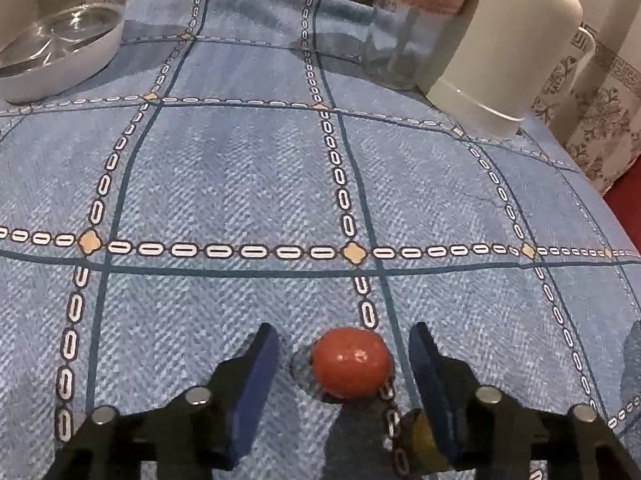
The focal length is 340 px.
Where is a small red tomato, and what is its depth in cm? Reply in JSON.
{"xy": [351, 362], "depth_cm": 10.7}
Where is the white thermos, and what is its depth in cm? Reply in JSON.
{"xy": [511, 28], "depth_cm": 22.4}
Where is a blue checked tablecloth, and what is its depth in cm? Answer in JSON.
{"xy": [238, 180], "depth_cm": 16.7}
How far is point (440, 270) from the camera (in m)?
0.17
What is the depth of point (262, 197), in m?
0.17
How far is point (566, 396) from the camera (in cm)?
13.9
